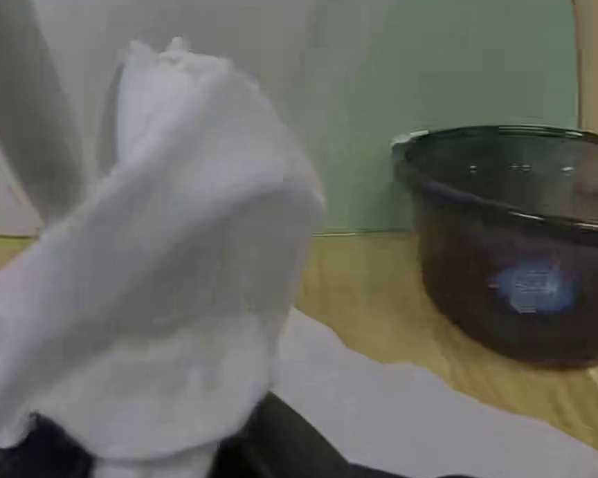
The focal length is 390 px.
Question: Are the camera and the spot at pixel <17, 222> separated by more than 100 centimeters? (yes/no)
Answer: no

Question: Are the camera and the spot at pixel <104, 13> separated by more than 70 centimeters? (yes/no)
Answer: no

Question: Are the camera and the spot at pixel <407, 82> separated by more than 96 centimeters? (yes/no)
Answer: no

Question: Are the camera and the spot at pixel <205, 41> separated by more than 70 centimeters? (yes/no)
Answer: no

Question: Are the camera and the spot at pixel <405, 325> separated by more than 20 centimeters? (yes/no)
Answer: yes

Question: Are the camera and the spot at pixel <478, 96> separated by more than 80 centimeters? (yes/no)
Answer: no

